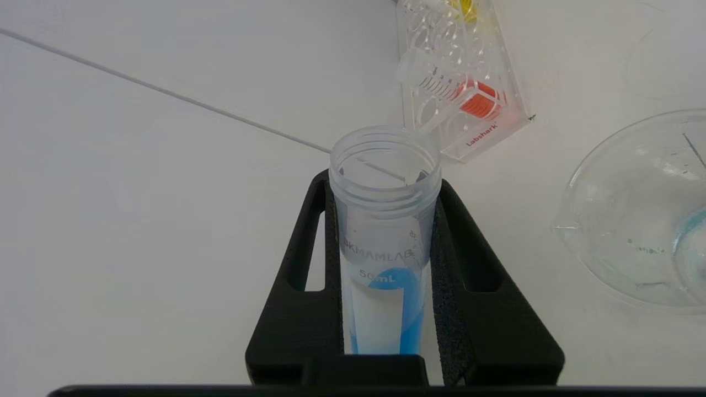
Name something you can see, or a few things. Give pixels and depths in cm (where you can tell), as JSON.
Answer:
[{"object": "tube", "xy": [384, 220], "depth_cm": 10.4}, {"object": "beaker", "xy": [634, 220]}]

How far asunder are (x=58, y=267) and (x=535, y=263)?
37.6cm

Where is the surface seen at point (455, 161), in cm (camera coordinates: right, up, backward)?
(12.5, 4.0, -42.2)

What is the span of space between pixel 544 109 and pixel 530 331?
12.75 inches

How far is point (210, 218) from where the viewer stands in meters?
0.326

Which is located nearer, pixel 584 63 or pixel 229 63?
pixel 584 63

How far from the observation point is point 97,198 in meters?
0.288

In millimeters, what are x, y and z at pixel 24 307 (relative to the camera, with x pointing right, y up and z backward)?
(-218, -75, -237)

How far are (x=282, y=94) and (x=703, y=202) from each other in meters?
0.392

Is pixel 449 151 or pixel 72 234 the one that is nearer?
pixel 72 234

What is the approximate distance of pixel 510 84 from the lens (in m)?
0.361

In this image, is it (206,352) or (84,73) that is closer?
(206,352)

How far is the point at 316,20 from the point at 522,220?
407 mm

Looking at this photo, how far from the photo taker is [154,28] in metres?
0.382

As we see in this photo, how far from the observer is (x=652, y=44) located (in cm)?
26.6

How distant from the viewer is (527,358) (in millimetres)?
63

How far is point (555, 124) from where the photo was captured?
322 millimetres

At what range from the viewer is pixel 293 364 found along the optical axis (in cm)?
6.4
